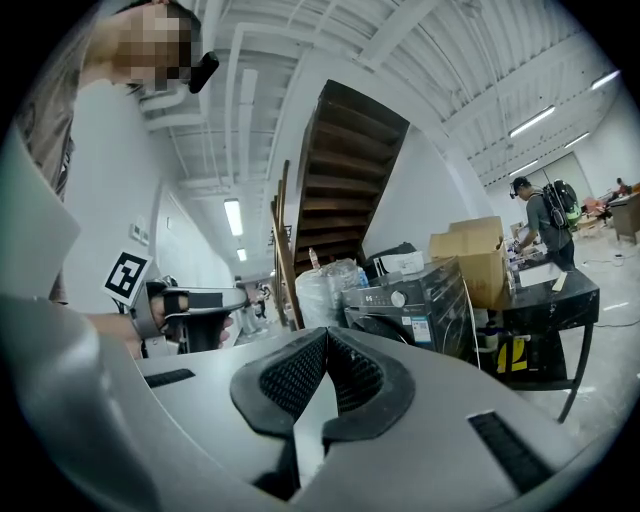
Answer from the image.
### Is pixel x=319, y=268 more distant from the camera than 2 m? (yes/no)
No.

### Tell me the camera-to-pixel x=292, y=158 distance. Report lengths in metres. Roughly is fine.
1.5 m.

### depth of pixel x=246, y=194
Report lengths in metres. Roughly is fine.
2.1 m.

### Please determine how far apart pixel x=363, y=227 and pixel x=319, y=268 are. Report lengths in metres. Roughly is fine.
1.4 m.

